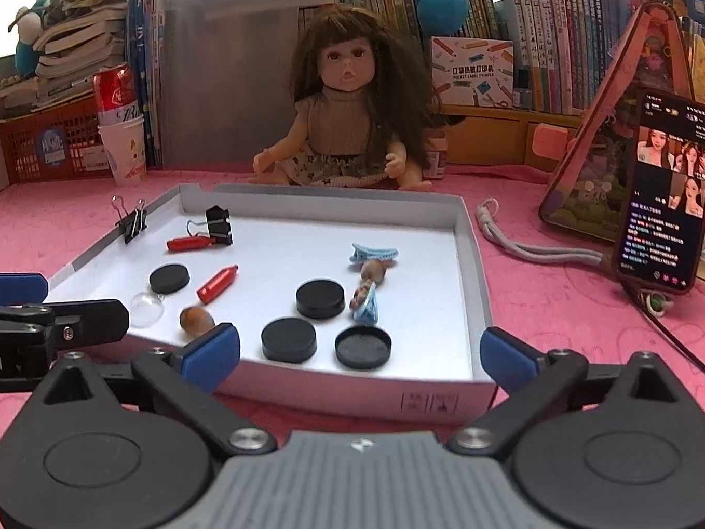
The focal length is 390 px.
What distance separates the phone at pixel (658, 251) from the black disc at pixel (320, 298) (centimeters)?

They're about 27.1 cm apart.

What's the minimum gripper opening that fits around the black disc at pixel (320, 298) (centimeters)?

The black disc at pixel (320, 298): about 3.3 cm.

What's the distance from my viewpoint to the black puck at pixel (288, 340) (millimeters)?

Close to 222 mm.

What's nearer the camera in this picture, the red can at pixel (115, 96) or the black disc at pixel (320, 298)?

Pretty sure it's the black disc.

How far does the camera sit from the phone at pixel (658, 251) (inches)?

Around 9.8 in.

